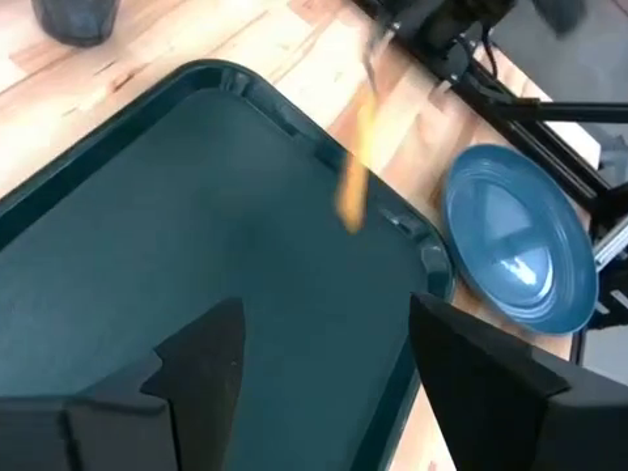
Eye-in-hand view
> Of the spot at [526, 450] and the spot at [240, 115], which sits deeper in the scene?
The farther one is the spot at [240, 115].
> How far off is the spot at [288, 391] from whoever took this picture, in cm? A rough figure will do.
Approximately 35 centimeters.
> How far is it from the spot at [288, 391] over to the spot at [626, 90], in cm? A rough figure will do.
Somewhere around 362 centimeters.
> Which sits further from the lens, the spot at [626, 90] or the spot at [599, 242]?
The spot at [626, 90] is more distant.
